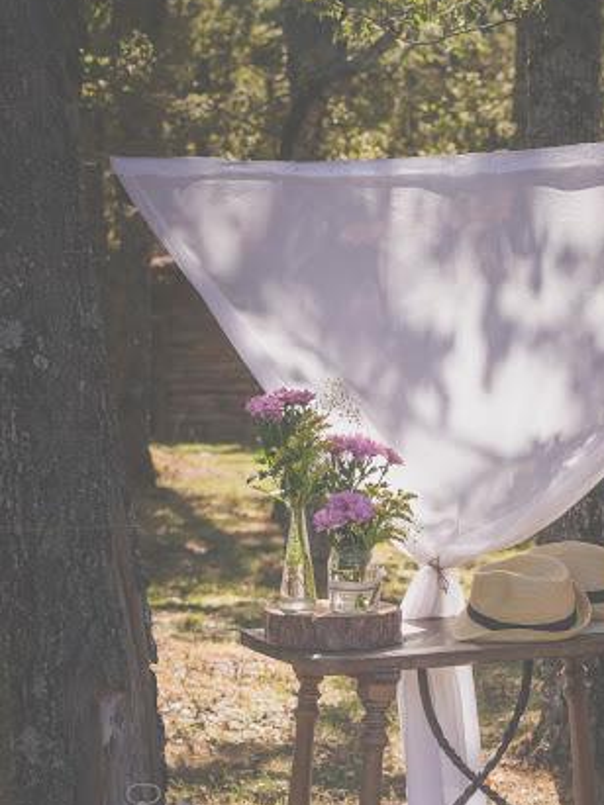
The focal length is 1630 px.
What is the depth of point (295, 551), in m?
4.266
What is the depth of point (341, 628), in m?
4.137
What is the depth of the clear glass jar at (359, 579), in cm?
419.1
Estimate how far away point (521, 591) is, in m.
4.309
